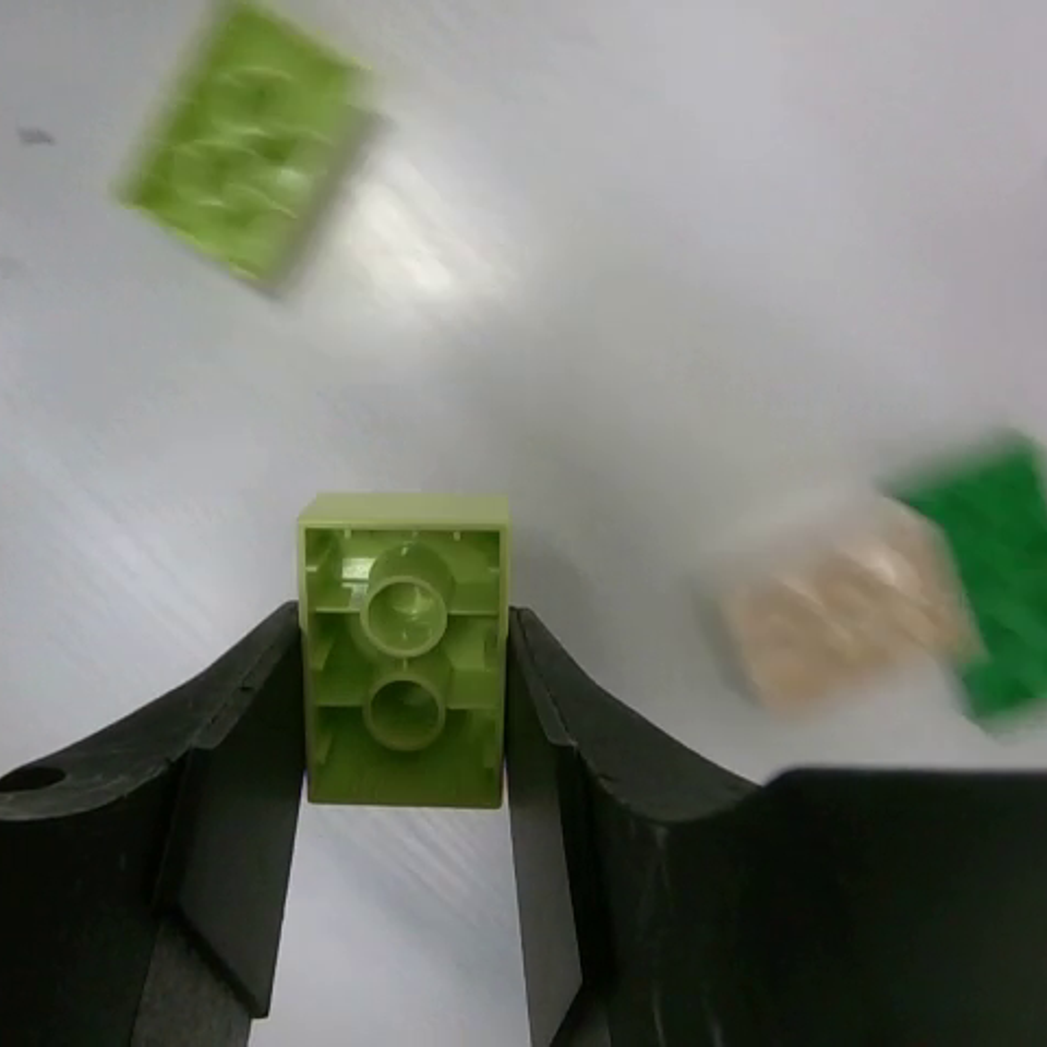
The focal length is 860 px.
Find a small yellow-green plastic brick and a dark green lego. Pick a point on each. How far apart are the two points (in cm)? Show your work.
Small yellow-green plastic brick: pixel (258, 125), depth ~ 16.7 cm
Dark green lego: pixel (1043, 644), depth ~ 19.2 cm
Offset in the image plane ~ 20.3 cm
Depth offset = 19.2 - 16.7 = 2.5 cm
Straight-line distance = sqrt(offset in the image plane**2 + depth offset**2) = sqrt(20.3**2 + 2.5**2) = 20.5 cm
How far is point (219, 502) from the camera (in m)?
0.202
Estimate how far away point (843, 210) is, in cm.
18.6
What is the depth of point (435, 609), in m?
0.134
